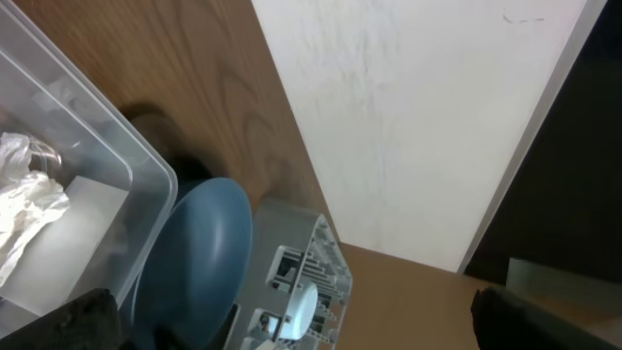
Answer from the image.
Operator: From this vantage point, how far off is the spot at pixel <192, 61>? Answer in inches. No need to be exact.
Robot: 15
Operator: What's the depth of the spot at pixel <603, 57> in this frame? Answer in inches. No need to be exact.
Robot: 16
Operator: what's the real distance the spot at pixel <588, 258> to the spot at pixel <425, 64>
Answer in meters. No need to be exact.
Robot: 0.71
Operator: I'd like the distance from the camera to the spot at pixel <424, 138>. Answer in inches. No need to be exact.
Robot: 24
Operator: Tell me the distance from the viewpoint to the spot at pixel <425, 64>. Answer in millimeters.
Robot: 484
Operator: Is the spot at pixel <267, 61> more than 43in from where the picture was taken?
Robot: no
